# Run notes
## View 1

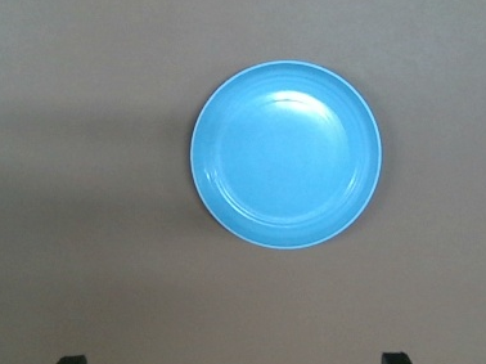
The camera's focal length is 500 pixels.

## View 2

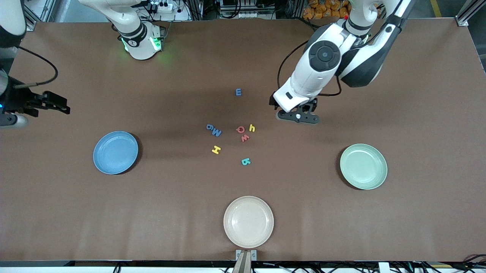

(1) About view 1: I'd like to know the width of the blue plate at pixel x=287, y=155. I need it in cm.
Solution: 19.6 cm
